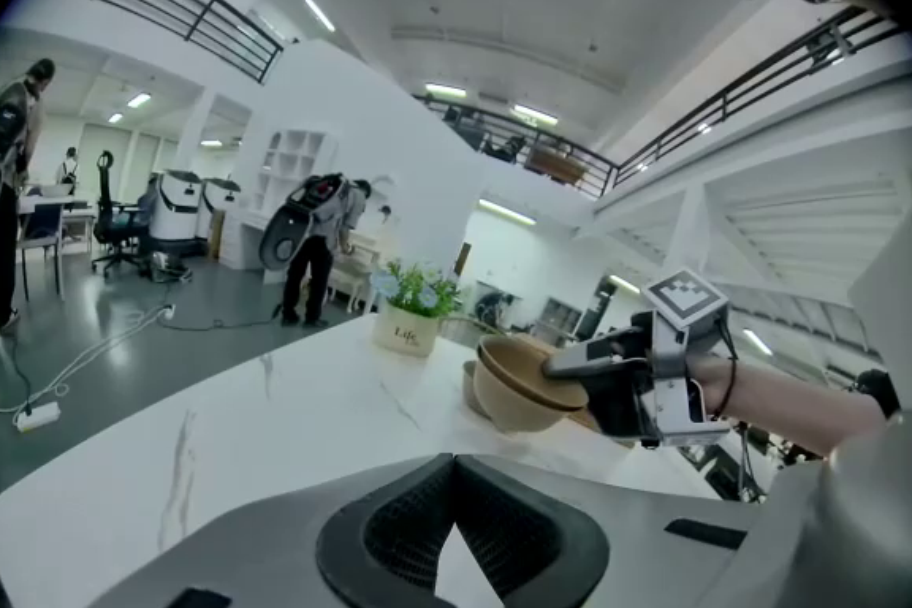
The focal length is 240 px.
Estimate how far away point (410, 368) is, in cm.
39.4
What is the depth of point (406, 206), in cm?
245.1
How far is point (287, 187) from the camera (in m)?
2.384
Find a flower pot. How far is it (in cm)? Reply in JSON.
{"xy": [401, 331], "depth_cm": 42.5}
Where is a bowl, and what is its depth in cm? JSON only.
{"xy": [510, 410], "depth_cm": 21.5}
